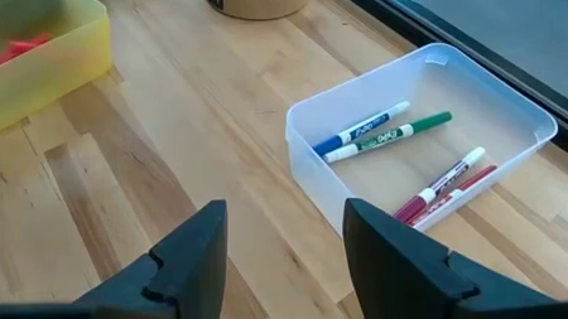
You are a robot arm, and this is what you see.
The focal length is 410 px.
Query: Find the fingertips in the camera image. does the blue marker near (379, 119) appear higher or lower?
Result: higher
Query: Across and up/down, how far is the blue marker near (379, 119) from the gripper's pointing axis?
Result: 4.2 inches to the right and 2.2 inches down
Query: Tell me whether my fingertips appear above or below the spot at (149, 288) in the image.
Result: above
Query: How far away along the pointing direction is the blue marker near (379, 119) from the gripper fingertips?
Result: 10.7 inches
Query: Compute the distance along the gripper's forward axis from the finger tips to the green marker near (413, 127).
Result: 10.3 inches
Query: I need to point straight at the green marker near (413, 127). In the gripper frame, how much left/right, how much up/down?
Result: 5.4 inches to the right and 2.4 inches down
